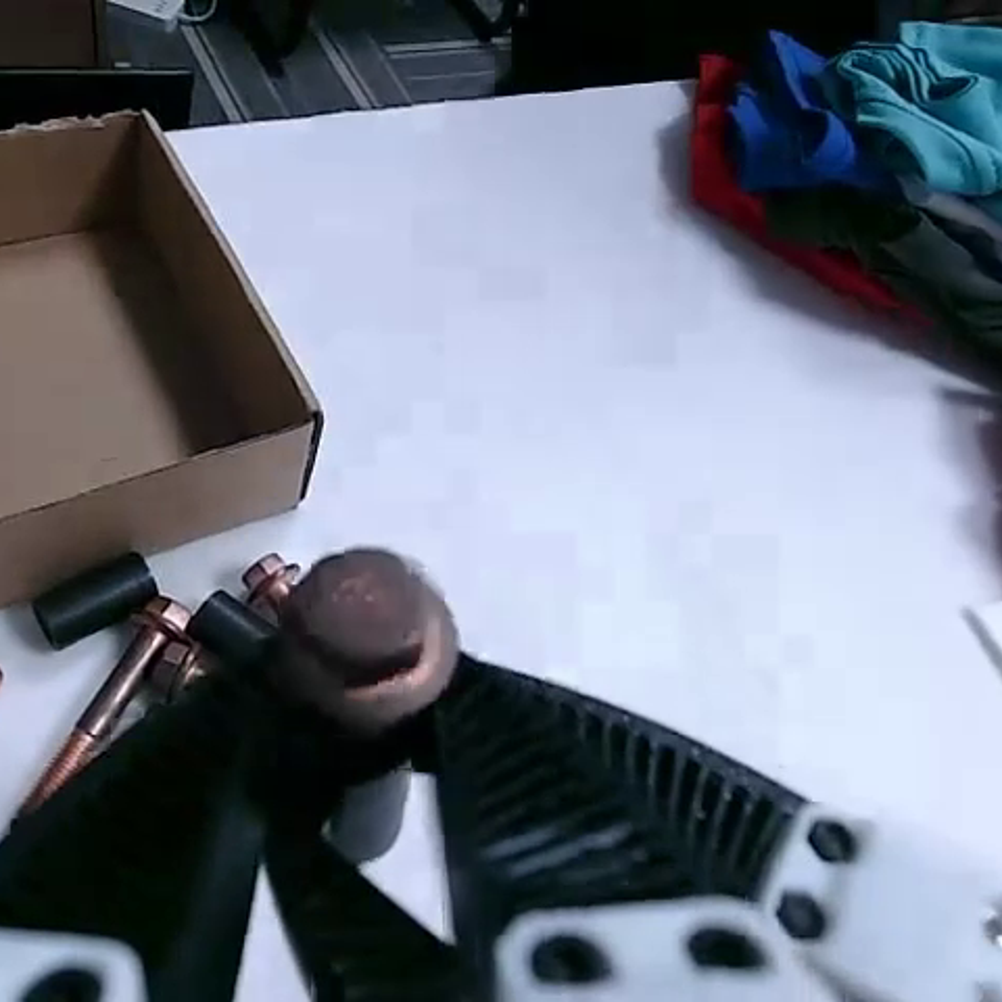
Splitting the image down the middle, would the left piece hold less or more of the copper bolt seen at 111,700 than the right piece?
more
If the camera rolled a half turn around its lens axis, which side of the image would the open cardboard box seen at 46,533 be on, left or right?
right
